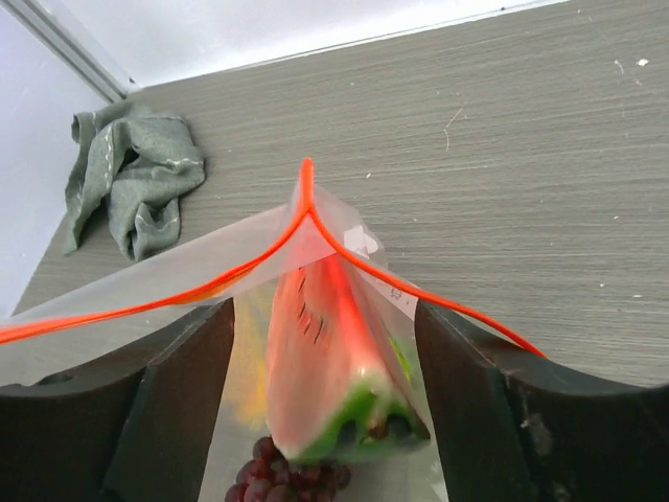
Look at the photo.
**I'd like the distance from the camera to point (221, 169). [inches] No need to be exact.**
about 20 inches

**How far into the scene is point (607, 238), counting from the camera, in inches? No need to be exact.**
about 12 inches

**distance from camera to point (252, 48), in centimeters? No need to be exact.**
about 60 centimeters

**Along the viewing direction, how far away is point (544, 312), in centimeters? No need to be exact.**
about 30 centimeters

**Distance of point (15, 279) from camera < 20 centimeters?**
no

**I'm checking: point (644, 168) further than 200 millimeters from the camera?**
yes

